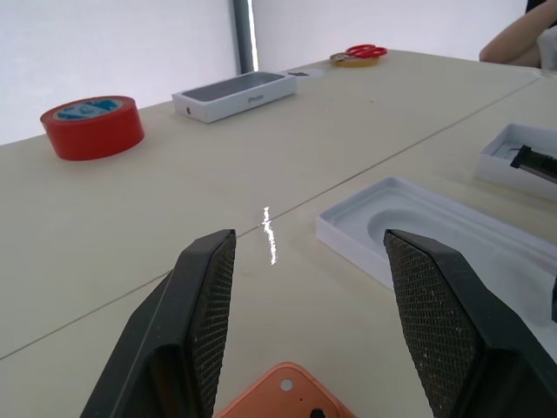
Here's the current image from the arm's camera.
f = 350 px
Can you tell me whether the spot at pixel column 430, row 306 or the spot at pixel column 363, row 285 is closer to the camera?

the spot at pixel column 430, row 306

Can you tell me whether the spot at pixel column 221, row 57 or the spot at pixel column 453, row 333 is closer to the camera?

the spot at pixel column 453, row 333

Can you tell me whether the spot at pixel column 468, row 117 or the spot at pixel column 156, row 309 is closer to the camera?

the spot at pixel column 156, row 309

